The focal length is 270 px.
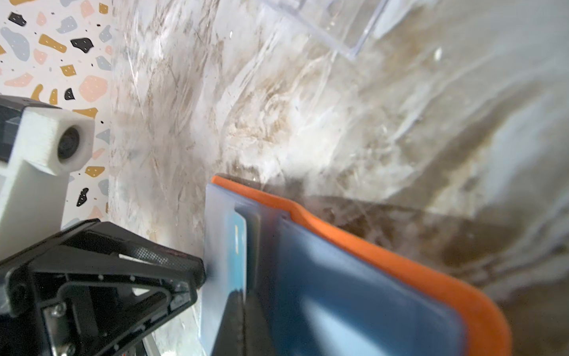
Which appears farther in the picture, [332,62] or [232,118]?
[232,118]

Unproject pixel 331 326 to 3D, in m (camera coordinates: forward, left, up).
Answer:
(0.090, -0.014, -0.043)

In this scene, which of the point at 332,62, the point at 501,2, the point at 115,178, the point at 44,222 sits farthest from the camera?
the point at 115,178

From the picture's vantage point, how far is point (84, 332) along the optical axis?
0.431 feet

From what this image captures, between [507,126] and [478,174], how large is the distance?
1.2 centimetres

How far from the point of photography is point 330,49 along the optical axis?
0.101 m

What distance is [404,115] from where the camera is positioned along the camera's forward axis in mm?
83

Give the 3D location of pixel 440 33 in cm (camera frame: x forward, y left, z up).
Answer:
(7.5, -4.1, 3.6)

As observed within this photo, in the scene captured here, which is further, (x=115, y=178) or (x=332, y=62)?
(x=115, y=178)

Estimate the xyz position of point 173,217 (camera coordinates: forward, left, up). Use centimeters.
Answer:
(23.2, 10.1, -3.3)

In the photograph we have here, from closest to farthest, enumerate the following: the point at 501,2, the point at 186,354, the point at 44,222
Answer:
1. the point at 501,2
2. the point at 44,222
3. the point at 186,354

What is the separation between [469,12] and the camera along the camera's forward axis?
0.231 ft

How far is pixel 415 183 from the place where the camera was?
0.271 ft

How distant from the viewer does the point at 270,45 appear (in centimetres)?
12.6

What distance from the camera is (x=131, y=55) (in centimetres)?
35.7

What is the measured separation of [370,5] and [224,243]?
4.53 inches

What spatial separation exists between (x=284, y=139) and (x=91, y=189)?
2.150 ft

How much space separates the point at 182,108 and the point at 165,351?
21.6 cm

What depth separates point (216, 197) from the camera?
151 mm

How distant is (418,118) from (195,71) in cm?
16.2

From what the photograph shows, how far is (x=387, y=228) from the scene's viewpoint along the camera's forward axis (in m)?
0.089

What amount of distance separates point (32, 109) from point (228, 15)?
0.388ft
